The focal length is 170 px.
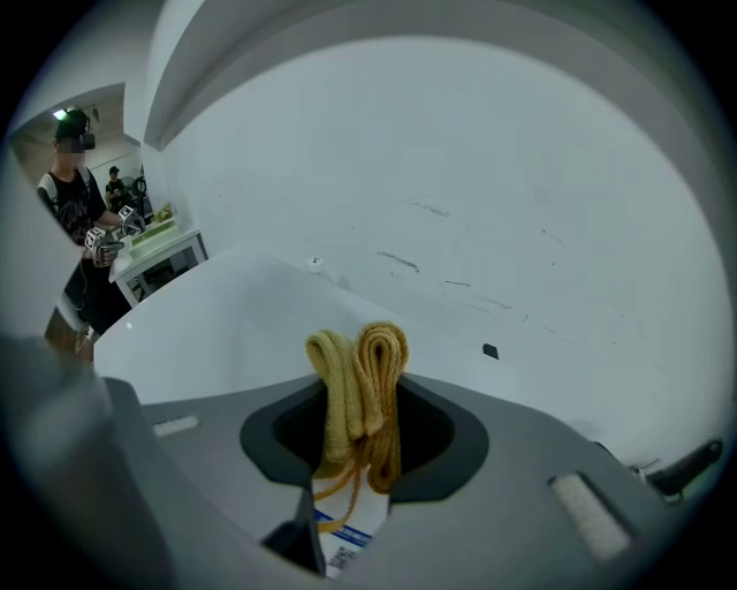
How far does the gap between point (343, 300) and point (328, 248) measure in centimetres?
19.7

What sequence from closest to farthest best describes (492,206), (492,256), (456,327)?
(492,206) < (492,256) < (456,327)

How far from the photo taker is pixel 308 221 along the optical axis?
1.130 ft

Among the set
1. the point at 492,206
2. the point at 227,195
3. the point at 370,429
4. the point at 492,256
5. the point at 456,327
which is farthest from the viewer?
the point at 227,195

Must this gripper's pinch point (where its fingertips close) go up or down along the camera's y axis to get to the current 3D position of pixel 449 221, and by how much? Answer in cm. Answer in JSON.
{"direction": "up", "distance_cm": 15.0}

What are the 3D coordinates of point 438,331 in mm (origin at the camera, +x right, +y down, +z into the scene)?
(140, 80, 328)

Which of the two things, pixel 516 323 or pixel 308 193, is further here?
pixel 308 193

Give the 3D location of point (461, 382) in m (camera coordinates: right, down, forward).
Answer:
(0.083, 0.081, 0.134)

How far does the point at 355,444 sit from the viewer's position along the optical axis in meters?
0.072

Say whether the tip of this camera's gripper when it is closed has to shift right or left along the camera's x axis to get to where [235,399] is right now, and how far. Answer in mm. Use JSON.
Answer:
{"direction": "left", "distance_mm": 49}

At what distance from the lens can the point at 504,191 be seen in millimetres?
167

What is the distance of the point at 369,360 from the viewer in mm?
86

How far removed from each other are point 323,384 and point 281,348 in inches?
3.23

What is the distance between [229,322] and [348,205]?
0.817 feet

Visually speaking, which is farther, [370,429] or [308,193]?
[308,193]

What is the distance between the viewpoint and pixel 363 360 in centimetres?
8.4

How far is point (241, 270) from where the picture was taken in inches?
8.32

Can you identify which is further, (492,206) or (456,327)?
(456,327)

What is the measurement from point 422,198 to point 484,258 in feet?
0.408

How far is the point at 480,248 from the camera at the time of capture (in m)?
0.218

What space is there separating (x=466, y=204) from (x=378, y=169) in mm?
137

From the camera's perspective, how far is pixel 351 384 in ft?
0.263

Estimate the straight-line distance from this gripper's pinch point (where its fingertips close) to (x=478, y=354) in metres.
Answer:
0.131

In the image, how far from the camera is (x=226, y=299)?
0.565 feet

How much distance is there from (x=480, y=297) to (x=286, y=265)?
302 millimetres

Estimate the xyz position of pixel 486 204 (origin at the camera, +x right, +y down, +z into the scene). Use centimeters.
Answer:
(15.4, -11.2, 18.7)

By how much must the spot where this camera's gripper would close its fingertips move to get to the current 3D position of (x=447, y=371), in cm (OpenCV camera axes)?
(7.9, 2.0, 3.4)
